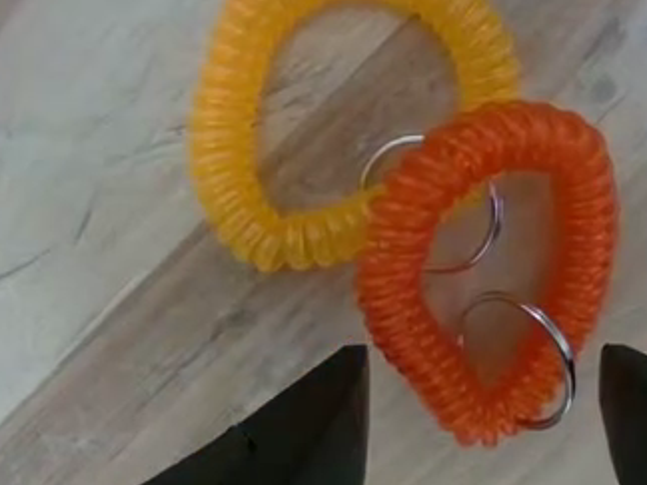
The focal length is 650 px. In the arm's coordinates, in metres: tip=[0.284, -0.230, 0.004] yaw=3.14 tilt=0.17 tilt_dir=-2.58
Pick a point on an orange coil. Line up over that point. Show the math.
Orange coil: pixel (512, 136)
Going straight down, the gripper lands at: (478, 359)
Gap right in the image ≈ 0.003 m
Gap up in the image ≈ 0.038 m
Image right, in the arm's axes = (cos(yaw), sin(yaw)) = (cos(3.14), sin(3.14)) = (-1.000, 0.002)
Image up, in the arm's axes = (-sin(yaw), cos(yaw)) = (-0.002, -1.000)
Move = gap right * image right + gap up * image up = 0.003 * (-1.000, 0.002) + 0.038 * (-0.002, -1.000) = (-0.003, -0.038) m
Target = tip + move = (0.284, -0.230) + (-0.003, -0.038) = (0.281, -0.268) m
Distance to move = sqrt((-0.003)^2 + (-0.038)^2) = 0.038 m
Lined up before moving (within 0.02 m)? 0.038 >= 0.02, so no
